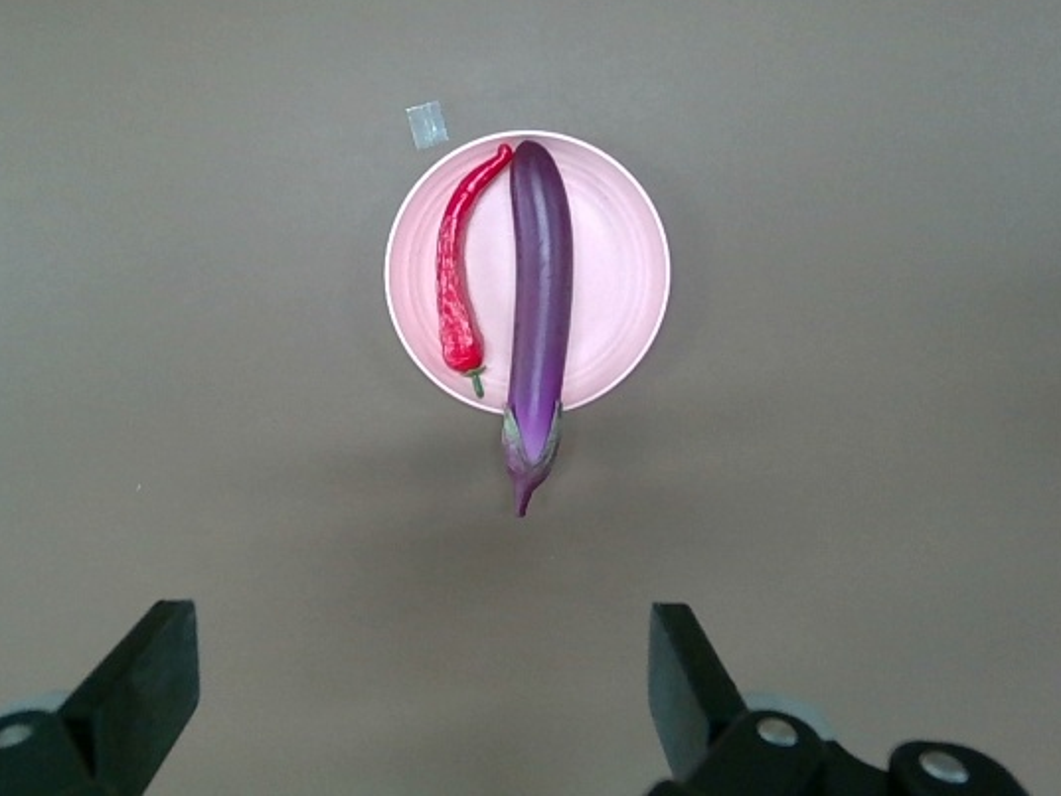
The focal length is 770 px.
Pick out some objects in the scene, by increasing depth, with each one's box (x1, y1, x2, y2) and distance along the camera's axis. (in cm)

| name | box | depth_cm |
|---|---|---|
| purple eggplant | [502, 140, 573, 516] | 51.0 |
| red chili pepper | [437, 144, 514, 397] | 53.4 |
| pink plate | [385, 130, 670, 413] | 54.6 |
| clear tape piece | [407, 101, 449, 150] | 55.0 |

